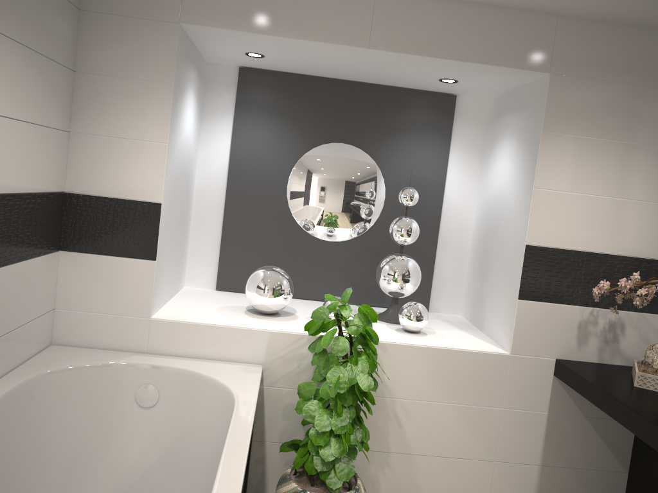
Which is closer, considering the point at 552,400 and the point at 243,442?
the point at 243,442

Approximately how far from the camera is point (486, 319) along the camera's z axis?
3245mm

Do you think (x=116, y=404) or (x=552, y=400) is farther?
(x=552, y=400)

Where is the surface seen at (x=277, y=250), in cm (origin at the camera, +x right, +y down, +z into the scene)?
(-32, 14, 357)

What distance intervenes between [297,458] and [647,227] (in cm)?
204

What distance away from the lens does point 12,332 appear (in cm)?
231

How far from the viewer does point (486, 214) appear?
11.3ft

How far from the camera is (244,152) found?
3.51 metres

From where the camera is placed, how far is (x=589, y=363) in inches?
113

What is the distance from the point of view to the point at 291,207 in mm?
3551

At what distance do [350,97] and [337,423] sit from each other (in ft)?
6.48

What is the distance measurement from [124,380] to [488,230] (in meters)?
2.14

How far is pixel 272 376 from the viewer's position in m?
2.79

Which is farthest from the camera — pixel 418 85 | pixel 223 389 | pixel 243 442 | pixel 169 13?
pixel 418 85

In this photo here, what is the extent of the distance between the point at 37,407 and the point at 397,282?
1.85 m

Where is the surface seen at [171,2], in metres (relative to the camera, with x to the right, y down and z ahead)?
(-0.73, -1.04, 2.63)

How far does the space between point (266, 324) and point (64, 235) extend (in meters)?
1.05

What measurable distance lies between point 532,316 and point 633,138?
3.32 ft

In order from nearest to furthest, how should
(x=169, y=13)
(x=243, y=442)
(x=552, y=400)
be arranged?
(x=243, y=442), (x=169, y=13), (x=552, y=400)

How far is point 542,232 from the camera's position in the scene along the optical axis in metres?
2.82

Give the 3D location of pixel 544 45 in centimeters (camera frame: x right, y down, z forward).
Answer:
(104, -88, 275)

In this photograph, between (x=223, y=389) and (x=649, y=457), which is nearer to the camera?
(x=223, y=389)

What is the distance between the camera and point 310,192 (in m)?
3.52
